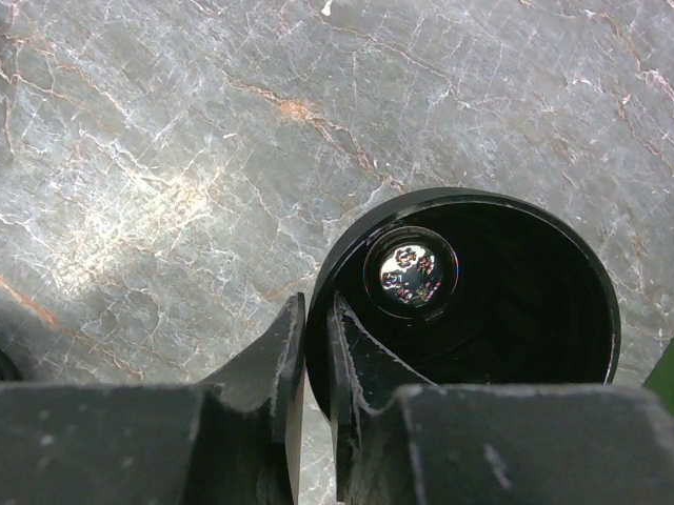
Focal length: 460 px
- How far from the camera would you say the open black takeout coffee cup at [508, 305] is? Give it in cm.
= 16.9
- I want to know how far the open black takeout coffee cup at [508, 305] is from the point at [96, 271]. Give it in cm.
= 19.7
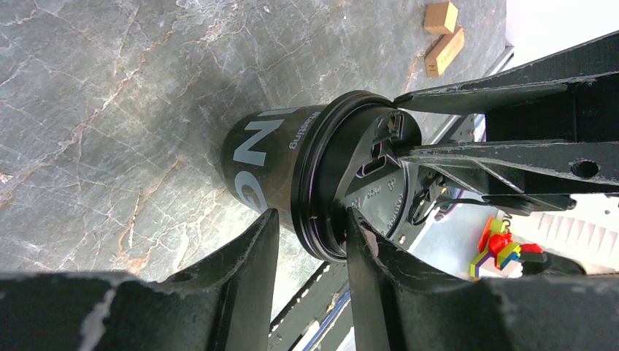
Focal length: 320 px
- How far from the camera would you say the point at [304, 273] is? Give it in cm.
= 30.0
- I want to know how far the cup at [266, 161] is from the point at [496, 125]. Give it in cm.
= 14.6
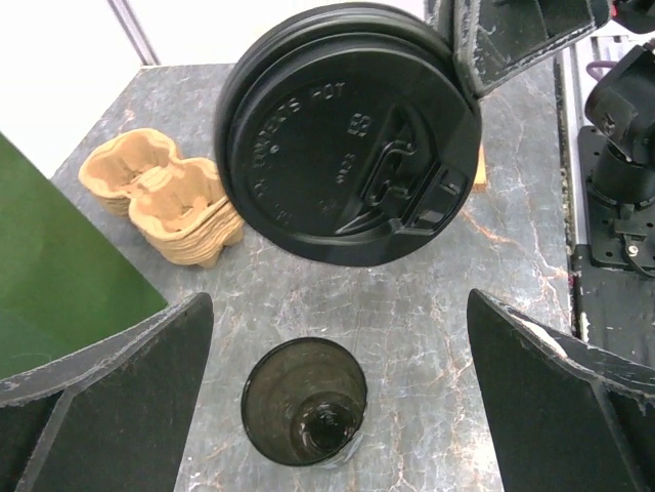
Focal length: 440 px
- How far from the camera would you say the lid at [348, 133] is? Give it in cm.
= 13.0
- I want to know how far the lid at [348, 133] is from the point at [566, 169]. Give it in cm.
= 45.8
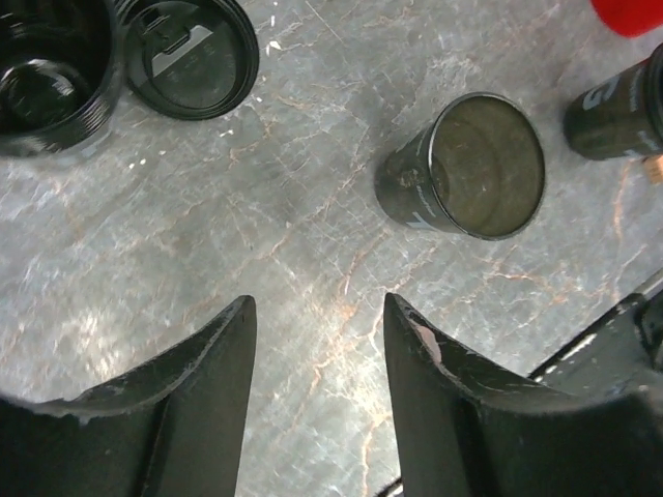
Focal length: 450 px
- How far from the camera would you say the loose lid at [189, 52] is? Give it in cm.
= 29.2
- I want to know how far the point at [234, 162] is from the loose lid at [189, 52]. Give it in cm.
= 7.6
